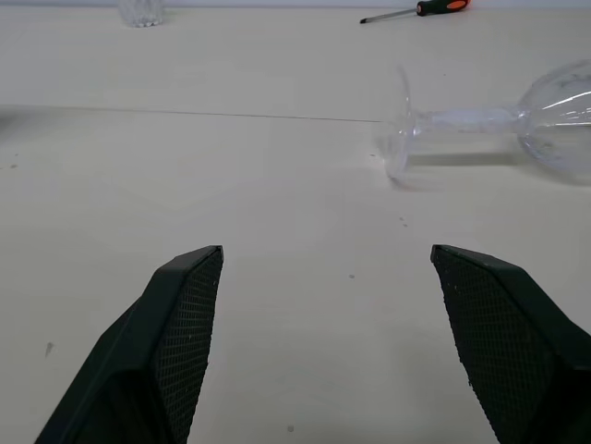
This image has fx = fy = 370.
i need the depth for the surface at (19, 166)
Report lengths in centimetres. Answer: 28.4 cm
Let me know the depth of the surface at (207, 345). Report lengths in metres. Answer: 0.088 m
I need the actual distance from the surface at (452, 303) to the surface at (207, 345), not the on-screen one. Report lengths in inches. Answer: 2.4 in
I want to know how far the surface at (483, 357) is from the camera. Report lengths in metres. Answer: 0.077 m
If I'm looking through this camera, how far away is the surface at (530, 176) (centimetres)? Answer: 23.5 cm
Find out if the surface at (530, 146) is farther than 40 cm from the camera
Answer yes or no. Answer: no
